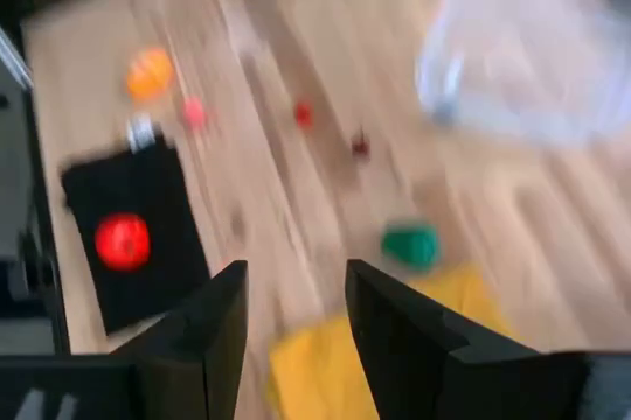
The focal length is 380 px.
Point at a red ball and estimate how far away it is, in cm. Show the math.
Pixel: (122, 237)
Edge pixels: (96, 242), (148, 242)
Size in the image = 148 - 96 = 52 px
Real size ≈ 5.7 cm
Depth = focal length × real size / size in the image = 380 × 5.7 / 52 = 41.7 cm
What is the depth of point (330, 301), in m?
0.411
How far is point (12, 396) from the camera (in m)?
0.036
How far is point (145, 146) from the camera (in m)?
0.497
